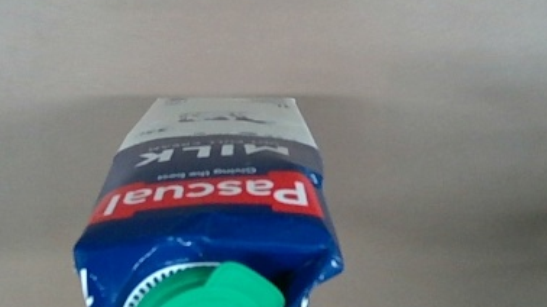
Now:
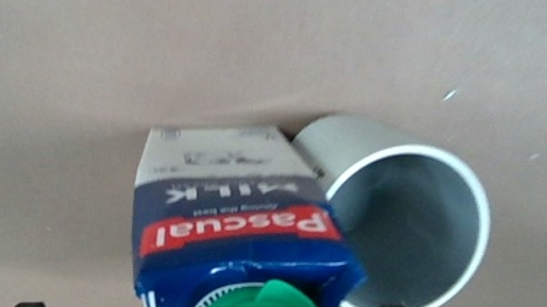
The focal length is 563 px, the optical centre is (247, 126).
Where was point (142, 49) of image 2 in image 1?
[536, 113]
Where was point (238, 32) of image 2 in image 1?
out of view
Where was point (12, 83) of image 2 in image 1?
[444, 157]
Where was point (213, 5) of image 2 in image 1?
out of view
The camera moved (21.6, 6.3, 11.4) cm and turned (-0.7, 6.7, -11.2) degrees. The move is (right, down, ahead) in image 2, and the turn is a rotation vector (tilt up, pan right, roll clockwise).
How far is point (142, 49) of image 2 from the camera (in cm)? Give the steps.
Match in image 1: (536, 113)
Lens distortion: small
With the camera's turn undone = (536, 113) rotated by (0.7, -6.7, 11.2) degrees = (455, 154)
Parallax in x = 455 - 142 = 313 px
Pixels from centre = 455 - 247 = 208 px
Depth = (focal length * move right - pixels from centre * move ahead) / parallax = (563 * 21.6 - 208 * 11.4) / 313 = (12160.8 - 2371.2) / 313 = 9789.6 / 313 = 31.3 cm
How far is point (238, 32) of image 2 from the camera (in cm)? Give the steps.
Match in image 1: out of view, so can't triangulate
Estimated depth: about 31.2 cm
